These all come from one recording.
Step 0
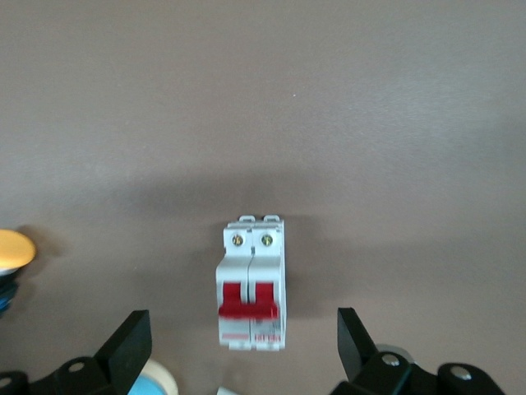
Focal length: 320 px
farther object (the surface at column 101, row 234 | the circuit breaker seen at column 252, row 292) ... surface at column 101, row 234
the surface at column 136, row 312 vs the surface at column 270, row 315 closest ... surface at column 136, row 312
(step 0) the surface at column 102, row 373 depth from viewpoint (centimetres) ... 10
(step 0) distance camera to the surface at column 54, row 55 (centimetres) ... 23
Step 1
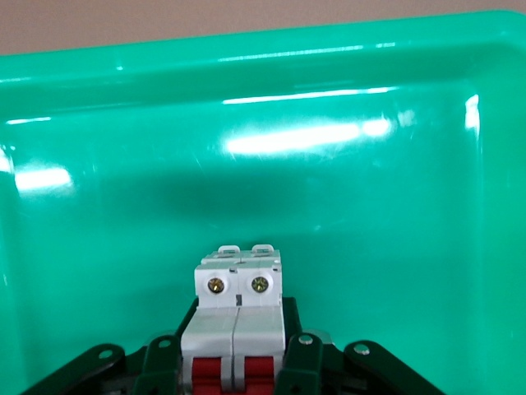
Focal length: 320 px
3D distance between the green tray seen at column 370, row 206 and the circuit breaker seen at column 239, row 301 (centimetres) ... 10
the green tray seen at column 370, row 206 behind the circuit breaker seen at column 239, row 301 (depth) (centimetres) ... 5
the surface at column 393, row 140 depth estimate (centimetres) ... 18
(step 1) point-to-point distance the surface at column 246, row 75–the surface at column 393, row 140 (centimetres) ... 9
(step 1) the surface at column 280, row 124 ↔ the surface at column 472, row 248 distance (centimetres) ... 13
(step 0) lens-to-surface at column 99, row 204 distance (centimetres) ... 24
